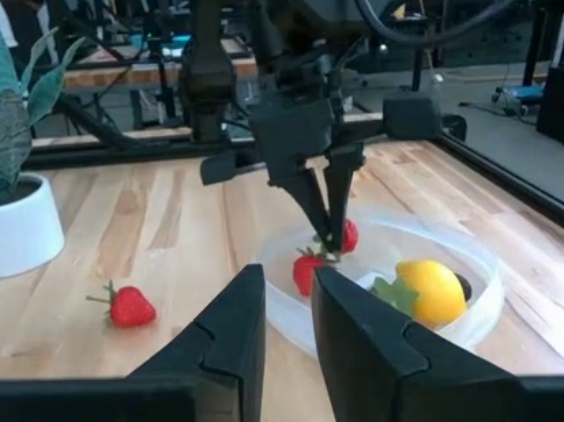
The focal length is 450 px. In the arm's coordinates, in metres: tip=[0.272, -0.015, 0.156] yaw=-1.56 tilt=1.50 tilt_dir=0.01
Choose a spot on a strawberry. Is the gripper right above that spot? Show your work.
Strawberry: at (349, 237)
Spot straight below the gripper: below the picture
Gap right in the picture ≈ 0.060 m
Gap up in the picture ≈ 0.236 m
Picture right, in the arm's axes = (cos(yaw), sin(yaw)) = (cos(-1.56), sin(-1.56)) = (0.011, -1.000)
Picture up, in the arm's axes = (-sin(yaw), cos(yaw)) = (1.000, 0.011)
Move = gap right · picture right + gap up · picture up = 0.060 · (0.011, -1.000) + 0.236 · (1.000, 0.011) = (0.237, -0.057) m
New position = tip + move = (0.272, -0.015) + (0.237, -0.057) = (0.509, -0.072) m
Distance to move = √(0.237² + (-0.057)²) = 0.244 m
Lined up (within 0.02 m)? 0.244 ≥ 0.02, so no
